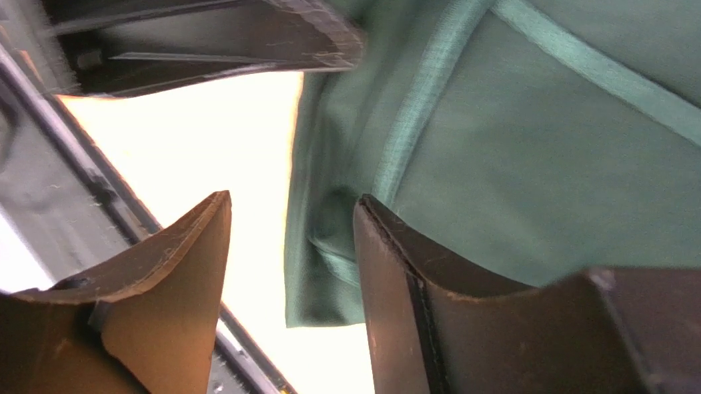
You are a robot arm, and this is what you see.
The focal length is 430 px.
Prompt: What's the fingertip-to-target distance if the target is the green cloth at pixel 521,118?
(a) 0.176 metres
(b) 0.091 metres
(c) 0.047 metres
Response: (b) 0.091 metres

